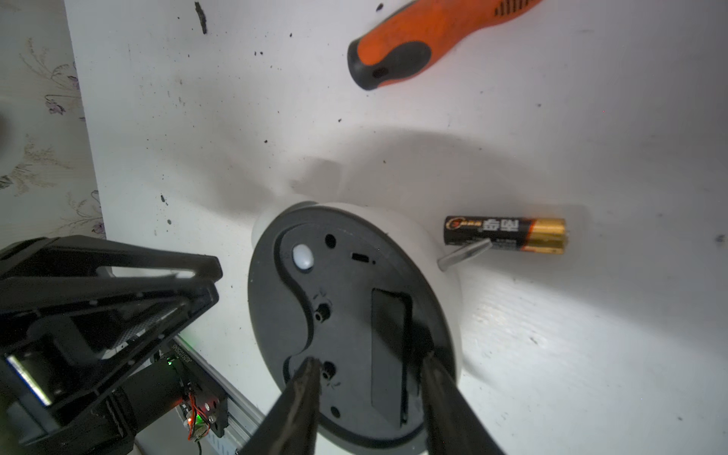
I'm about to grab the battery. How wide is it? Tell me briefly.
14 millimeters wide.
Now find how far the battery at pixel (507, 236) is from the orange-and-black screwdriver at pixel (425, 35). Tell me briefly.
About 87 millimeters.
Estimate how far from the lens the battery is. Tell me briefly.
It's roughly 113 millimeters from the lens.
